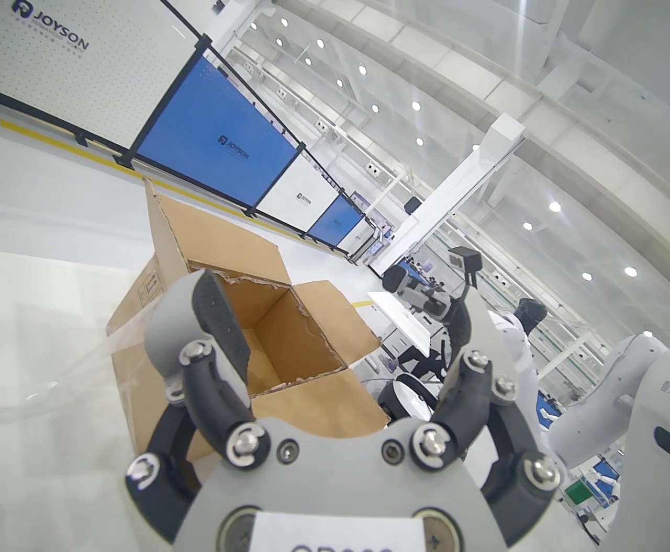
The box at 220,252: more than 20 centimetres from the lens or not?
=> Yep
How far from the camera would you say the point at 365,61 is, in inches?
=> 330.6 inches
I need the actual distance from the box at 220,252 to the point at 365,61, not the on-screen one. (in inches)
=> 430.7 inches
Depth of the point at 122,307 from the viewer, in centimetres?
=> 35.6 centimetres
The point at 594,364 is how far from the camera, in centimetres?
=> 771.9 centimetres
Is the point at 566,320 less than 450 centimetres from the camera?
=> Nope
